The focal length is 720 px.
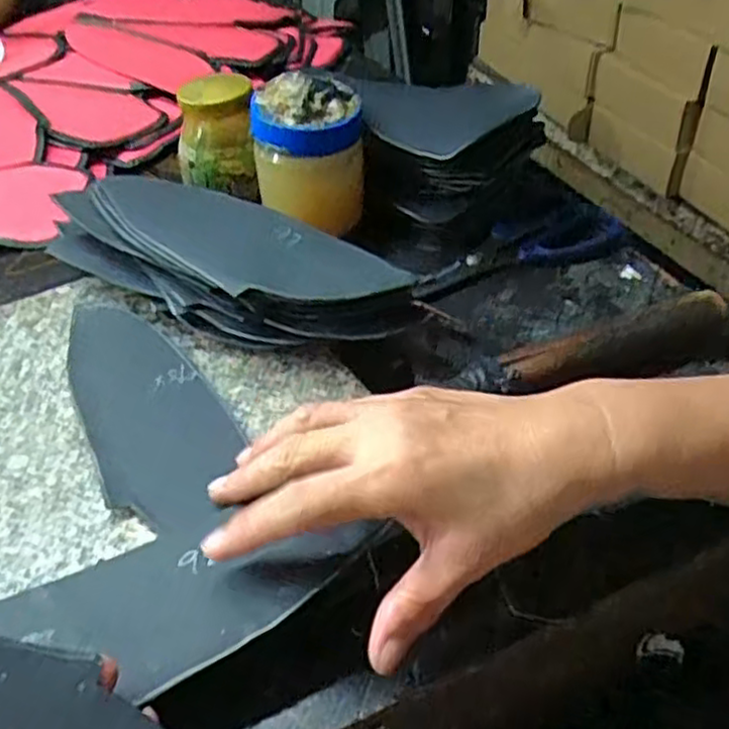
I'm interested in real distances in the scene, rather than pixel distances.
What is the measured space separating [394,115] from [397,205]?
7.7 centimetres

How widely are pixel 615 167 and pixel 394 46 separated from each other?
111.6 centimetres

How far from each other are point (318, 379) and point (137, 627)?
0.160 meters

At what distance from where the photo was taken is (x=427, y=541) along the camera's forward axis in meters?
0.281

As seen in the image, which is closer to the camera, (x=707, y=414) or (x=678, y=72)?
(x=707, y=414)

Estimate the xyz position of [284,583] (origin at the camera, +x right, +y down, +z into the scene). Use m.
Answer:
(-0.032, 0.088, 0.290)

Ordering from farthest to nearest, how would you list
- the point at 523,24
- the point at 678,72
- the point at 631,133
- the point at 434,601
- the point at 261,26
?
the point at 523,24 > the point at 631,133 > the point at 678,72 > the point at 261,26 > the point at 434,601

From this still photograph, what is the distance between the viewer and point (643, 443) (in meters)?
0.273

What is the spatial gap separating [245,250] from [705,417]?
0.245m

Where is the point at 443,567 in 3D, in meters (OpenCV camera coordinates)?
(0.030, 0.078, 0.275)

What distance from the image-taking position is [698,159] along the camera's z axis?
97.9 cm

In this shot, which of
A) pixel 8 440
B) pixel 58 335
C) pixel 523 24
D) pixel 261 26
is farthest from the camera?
pixel 523 24

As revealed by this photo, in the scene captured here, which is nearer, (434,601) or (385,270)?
(434,601)

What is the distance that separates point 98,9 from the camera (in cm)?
79.2

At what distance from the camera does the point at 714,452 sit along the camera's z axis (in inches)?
10.98

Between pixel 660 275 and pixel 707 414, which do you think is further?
pixel 660 275

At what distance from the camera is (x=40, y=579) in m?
0.308

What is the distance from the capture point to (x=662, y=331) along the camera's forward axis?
39.3cm

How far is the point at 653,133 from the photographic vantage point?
102.8 centimetres

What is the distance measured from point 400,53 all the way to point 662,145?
4.213 feet

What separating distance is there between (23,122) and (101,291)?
0.277m

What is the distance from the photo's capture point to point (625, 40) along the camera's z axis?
1085 millimetres

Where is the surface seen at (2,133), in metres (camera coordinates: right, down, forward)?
(-0.320, -0.204, 0.637)
